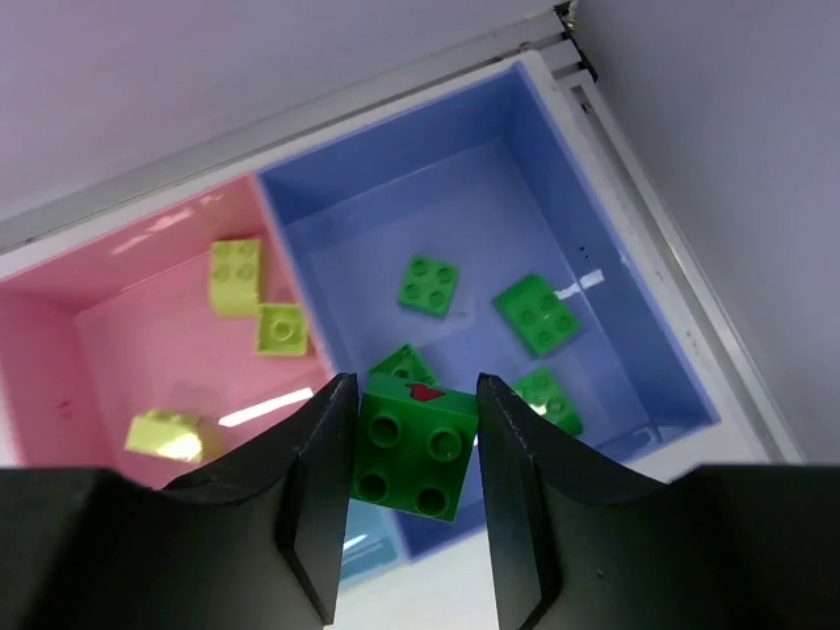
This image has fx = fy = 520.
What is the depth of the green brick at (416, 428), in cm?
13.2
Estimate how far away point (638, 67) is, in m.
0.36
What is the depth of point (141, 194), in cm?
38.0
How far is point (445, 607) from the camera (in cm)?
30.3
